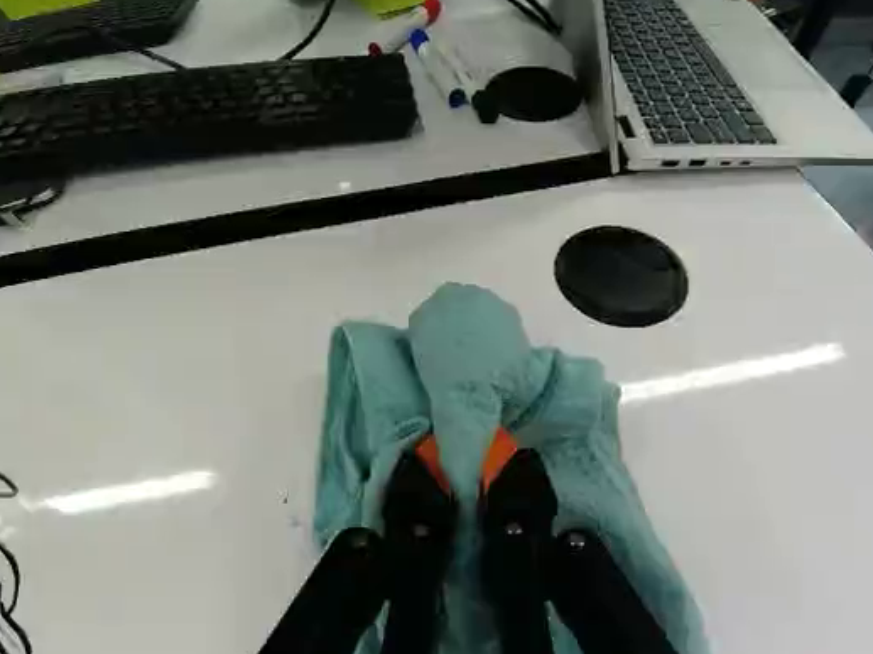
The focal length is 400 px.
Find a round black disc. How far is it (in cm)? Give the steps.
Location: (622, 277)
Endpoints: (554, 276), (686, 276)
Span in pixels = 686 − 554 = 132 px
True span ≈ 9.1 cm
Distance = focal length × true span ÷ span in pixels = 400 × 9.1 ÷ 132 = 27.6 cm
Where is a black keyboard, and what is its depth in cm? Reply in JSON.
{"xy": [164, 122], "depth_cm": 30.9}
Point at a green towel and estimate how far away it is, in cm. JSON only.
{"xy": [475, 345], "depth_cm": 16.9}
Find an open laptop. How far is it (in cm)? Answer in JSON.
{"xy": [694, 75], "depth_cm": 36.8}
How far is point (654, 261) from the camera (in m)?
0.28
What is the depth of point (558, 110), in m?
0.36
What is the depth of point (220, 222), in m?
0.30
